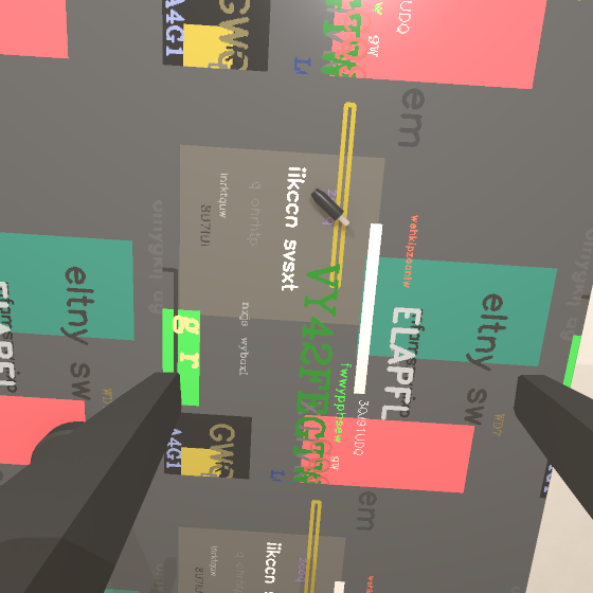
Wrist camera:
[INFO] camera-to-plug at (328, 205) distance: 41.5 cm
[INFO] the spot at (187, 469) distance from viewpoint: 49.3 cm
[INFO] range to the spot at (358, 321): 45.2 cm
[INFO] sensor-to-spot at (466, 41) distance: 39.3 cm
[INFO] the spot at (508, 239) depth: 43.2 cm
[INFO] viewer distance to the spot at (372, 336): 45.6 cm
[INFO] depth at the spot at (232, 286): 44.6 cm
